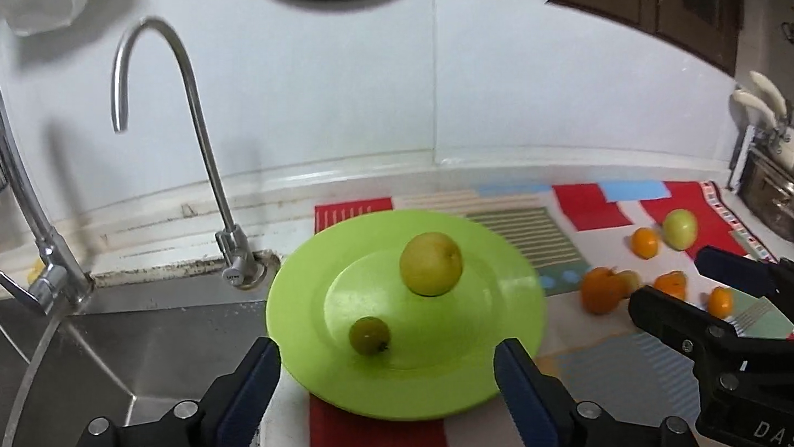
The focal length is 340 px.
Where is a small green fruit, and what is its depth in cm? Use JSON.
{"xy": [369, 335], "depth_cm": 21.8}
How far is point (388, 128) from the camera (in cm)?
35.4
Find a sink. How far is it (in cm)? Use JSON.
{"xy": [117, 348], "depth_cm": 26.4}
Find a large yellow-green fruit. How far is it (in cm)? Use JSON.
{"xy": [431, 262], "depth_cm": 26.3}
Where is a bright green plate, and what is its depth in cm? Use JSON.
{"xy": [506, 320], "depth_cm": 24.0}
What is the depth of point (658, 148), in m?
0.404
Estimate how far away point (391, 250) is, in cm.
31.2
